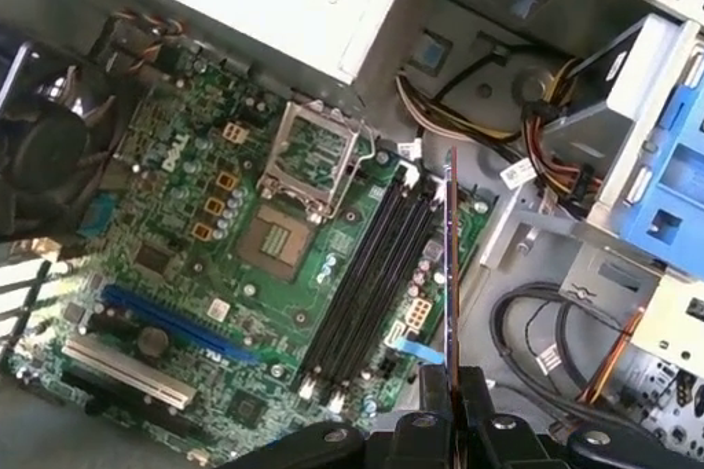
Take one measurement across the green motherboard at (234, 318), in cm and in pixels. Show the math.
Physical span ≈ 24.6 cm
Opposite edges: (175, 448), (329, 113)
Span in the image = √((329 − 175)² + (448 − 113)²) = 369 px
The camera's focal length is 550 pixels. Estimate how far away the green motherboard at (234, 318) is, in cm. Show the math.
Distance = focal length × physical span / span in the image = 550 × 24.6 / 369 = 36.7 cm
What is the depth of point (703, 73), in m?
0.206
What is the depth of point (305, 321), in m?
0.359
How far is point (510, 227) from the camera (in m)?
0.362
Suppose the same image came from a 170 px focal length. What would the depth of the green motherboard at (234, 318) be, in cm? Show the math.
Distance = focal length × physical span / span in the image = 170 × 24.6 / 369 = 11.3 cm
